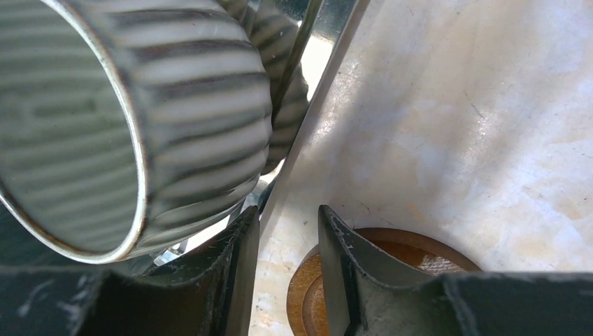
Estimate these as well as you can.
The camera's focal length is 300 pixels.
The depth at point (230, 49) is ninety-two millimetres.
The camera's distance to point (320, 278) is greater than its distance to point (578, 47) by sixty-four millimetres.
distance from point (488, 176) to point (230, 49) is roughly one hundred eight millimetres
Measured in 3D, the distance from point (320, 278) to point (359, 192) is fifty-four millimetres.
The depth of point (287, 137) is one hundred forty-five millimetres.
